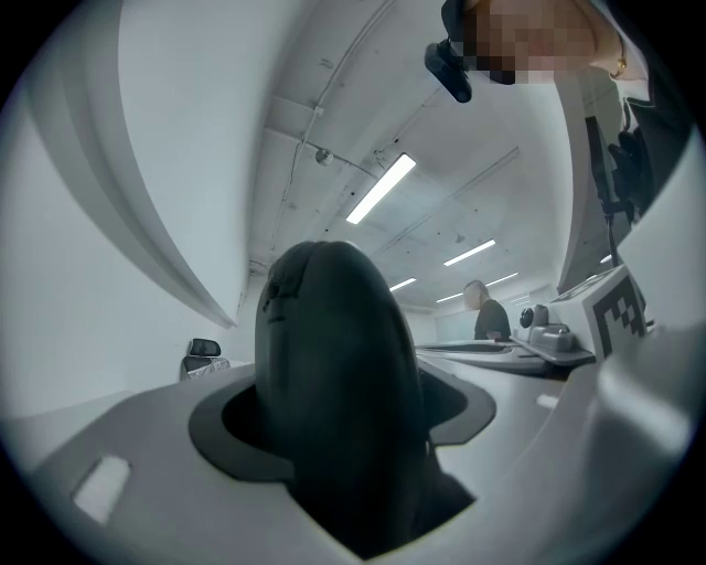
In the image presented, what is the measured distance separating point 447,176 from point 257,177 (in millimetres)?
2701

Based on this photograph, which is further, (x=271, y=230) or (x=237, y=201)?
(x=271, y=230)

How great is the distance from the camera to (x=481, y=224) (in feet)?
9.578

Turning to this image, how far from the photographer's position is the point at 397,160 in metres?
1.479

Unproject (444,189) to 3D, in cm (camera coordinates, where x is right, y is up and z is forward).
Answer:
(152.8, 147.2, 231.2)

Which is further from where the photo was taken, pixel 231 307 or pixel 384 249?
pixel 384 249

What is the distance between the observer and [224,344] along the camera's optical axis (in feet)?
8.853

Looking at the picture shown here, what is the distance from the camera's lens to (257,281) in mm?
4214

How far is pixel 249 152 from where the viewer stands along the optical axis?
1.212 m

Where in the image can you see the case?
(331, 375)

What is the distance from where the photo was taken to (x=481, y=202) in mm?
2428

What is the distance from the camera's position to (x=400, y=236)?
3.360 m

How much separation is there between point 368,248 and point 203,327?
3.333 m

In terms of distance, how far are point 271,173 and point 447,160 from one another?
2.382m

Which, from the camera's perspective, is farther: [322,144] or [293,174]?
[293,174]

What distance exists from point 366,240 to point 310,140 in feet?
7.219

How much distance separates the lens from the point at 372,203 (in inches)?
79.33

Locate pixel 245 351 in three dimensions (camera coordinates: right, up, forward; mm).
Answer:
(-2587, -1784, 3559)
